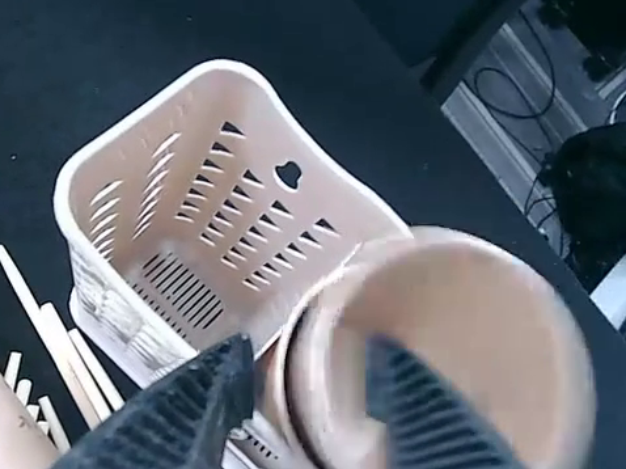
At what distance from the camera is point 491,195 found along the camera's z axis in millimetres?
398

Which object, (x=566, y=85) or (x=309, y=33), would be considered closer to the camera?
(x=309, y=33)

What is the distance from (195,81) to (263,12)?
197mm

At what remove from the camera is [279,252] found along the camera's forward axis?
26.7 cm

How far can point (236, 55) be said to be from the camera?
0.357 m

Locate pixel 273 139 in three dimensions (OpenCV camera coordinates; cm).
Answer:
(-1.4, -3.4, 21.2)

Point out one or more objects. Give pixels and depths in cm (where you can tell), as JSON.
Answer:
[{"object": "basket", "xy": [186, 201], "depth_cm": 27.7}, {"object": "paper cup", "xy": [459, 345]}]

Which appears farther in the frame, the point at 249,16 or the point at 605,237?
the point at 605,237

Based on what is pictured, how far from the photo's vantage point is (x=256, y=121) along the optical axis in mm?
210

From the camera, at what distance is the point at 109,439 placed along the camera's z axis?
0.094 meters

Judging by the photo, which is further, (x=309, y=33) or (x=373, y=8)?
(x=373, y=8)

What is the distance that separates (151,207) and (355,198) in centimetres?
10.0

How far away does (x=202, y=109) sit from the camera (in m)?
0.209

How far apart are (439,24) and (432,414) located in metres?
0.551

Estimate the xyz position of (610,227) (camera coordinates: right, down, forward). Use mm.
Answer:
(499, -11, 1019)

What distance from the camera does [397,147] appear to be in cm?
38.4

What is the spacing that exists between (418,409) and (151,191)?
0.170 meters

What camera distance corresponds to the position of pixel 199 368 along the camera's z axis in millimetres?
115
